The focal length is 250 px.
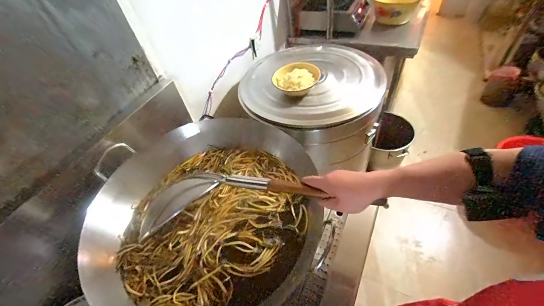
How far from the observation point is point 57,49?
0.61m

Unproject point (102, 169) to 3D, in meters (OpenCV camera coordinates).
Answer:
(-0.469, 0.047, 0.682)

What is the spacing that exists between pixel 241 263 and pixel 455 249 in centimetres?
135.7

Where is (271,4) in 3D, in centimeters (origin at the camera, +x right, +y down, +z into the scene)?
(-0.3, -82.8, 137.8)

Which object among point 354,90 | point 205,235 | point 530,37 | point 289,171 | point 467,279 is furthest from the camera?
point 530,37

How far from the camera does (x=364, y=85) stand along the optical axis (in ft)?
3.35

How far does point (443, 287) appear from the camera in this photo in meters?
1.27

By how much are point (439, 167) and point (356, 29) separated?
1.39 metres

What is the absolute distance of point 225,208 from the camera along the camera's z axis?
66.1 centimetres

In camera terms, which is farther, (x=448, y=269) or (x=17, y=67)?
(x=448, y=269)

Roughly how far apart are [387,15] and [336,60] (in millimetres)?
711

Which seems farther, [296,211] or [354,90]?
[354,90]

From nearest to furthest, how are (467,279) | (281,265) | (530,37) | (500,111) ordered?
(281,265) → (467,279) → (530,37) → (500,111)

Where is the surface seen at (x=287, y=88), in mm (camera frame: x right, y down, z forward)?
(61, -250, 949)

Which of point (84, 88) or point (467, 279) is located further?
point (467, 279)

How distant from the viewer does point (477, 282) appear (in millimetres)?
1275

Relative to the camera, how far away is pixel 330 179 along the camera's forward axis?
45.4cm

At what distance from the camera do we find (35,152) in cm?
64.8

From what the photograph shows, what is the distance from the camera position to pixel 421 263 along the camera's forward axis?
1.35m

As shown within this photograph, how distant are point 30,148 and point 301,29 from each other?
146.6 cm

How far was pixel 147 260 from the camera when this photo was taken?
601mm

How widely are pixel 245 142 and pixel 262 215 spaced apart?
0.27 meters

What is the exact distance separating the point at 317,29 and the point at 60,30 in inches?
52.72
